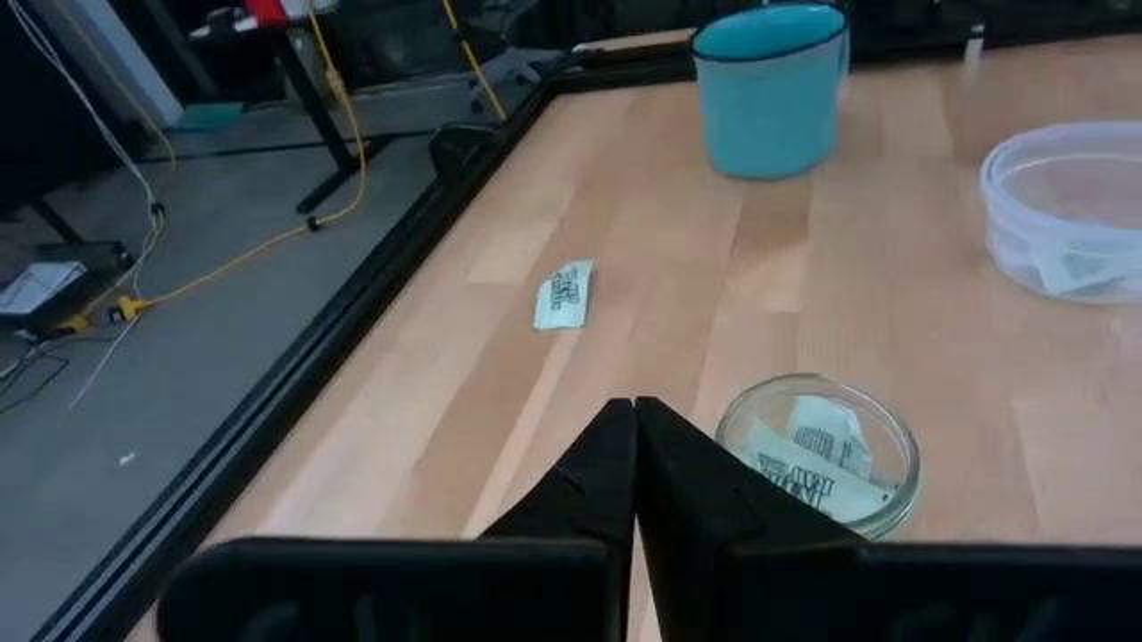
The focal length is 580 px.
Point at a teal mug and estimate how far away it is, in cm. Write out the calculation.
Pixel: (798, 54)
Edges: (701, 104), (841, 80)
Size in pixels = √((841 − 701)² + (104 − 80)²) = 142 px
Real size ≈ 9.7 cm
Depth = focal length × real size / size in pixels = 580 × 9.7 / 142 = 39.6 cm
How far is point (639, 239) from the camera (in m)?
0.422
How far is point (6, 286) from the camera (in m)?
2.387
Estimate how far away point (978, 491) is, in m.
0.236
